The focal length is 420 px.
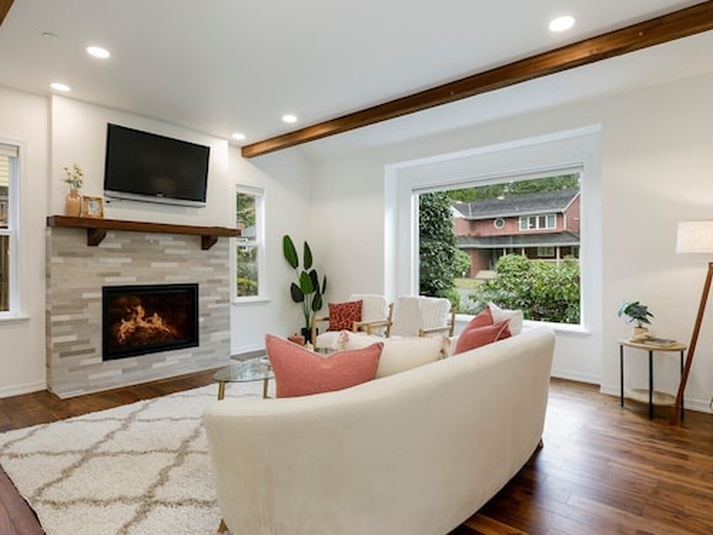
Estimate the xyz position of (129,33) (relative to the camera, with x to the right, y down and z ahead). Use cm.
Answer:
(-156, -160, 283)

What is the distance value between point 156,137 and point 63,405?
2760 mm

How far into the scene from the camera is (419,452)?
153 centimetres

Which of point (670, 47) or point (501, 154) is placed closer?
point (670, 47)

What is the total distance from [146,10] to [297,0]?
957 millimetres

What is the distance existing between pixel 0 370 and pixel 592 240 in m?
5.79

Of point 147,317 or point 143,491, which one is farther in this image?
point 147,317

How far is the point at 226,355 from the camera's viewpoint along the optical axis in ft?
16.6

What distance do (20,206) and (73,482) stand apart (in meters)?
2.79

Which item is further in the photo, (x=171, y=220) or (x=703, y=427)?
(x=171, y=220)

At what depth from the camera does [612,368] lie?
13.0 ft

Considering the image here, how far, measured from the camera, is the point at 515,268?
16.5 ft

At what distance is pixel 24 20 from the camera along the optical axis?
2.67m

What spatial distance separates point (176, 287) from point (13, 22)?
2.68 metres

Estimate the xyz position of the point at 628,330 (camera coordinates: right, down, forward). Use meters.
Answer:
(2.47, 0.57, 3.92)

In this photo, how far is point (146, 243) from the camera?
4396 mm

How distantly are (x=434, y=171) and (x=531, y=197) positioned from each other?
1.25m

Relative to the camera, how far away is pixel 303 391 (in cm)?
165

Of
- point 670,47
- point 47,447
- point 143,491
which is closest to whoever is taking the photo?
point 143,491

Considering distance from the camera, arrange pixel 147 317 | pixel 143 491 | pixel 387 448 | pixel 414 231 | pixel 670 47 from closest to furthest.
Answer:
pixel 387 448
pixel 143 491
pixel 670 47
pixel 147 317
pixel 414 231

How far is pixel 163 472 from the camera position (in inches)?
92.1

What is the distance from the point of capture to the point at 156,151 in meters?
4.42

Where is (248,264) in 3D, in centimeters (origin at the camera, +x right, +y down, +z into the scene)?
(-150, -4, 576)
